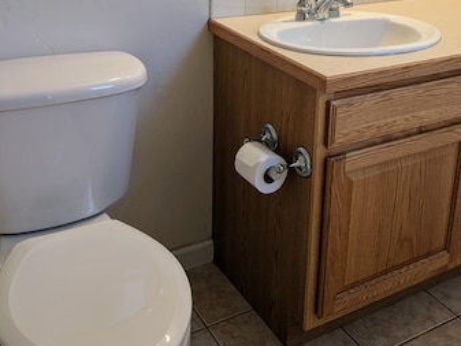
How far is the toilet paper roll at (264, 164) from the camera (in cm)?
141.1
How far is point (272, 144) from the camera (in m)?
1.411
